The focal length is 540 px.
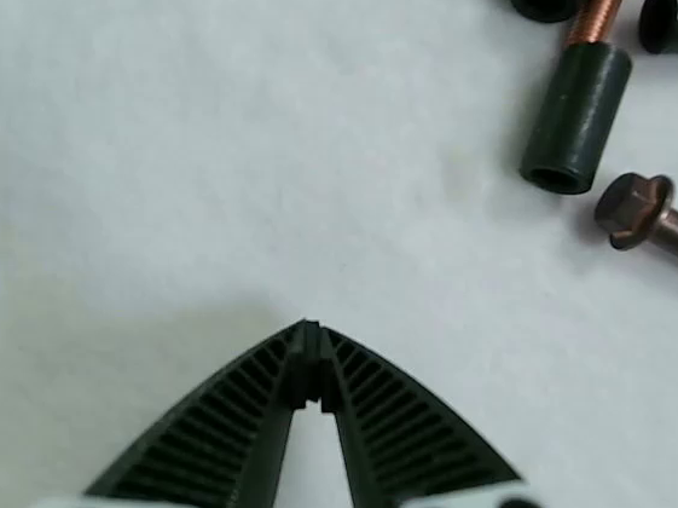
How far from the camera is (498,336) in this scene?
141 mm

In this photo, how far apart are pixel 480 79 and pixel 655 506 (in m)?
0.12

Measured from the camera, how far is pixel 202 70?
153 mm

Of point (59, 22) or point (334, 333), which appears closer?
point (334, 333)

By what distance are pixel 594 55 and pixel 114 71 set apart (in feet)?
0.42

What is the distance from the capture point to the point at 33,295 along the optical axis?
0.14 m

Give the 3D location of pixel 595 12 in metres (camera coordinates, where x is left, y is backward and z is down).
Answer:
(-0.068, -0.144, -0.064)

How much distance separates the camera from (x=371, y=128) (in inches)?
5.90

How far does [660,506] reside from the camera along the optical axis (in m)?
0.13

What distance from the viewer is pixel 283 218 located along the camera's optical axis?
14.7 cm

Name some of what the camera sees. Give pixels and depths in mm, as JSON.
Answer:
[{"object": "sleeve", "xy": [578, 116], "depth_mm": 133}]

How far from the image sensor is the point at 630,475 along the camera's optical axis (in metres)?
0.14

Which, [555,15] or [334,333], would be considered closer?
[334,333]

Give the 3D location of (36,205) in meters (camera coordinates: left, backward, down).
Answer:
(0.081, -0.148, -0.013)

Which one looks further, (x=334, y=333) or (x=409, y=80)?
(x=409, y=80)

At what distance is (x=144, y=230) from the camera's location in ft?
0.48

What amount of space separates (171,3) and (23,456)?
0.13m

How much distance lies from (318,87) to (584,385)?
0.11 m
